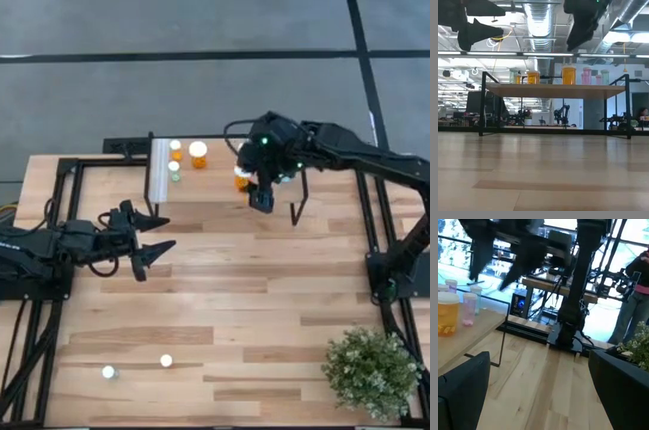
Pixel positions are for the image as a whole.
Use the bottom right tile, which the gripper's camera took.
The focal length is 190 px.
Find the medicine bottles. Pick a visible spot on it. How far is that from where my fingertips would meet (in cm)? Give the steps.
Where the fingertips would meet: pixel (539, 359), depth ≈ 11.0 cm
Medicine bottles: pixel (445, 312), depth ≈ 30.0 cm
Ahead = object depth - fingertip depth = 30.0 - 11.0 = 19.0 cm
Right of the fingertips ≈ -13.2 cm
Down from the fingertips ≈ -4.1 cm
Straight-line distance = sqrt(ahead^2 + right^2 + down^2) = sqrt(19.0^2 + (-13.2)^2 + (-4.1)^2) = 23.5 cm
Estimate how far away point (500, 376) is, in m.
0.48
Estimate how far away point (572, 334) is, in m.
0.67
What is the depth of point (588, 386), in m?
0.51
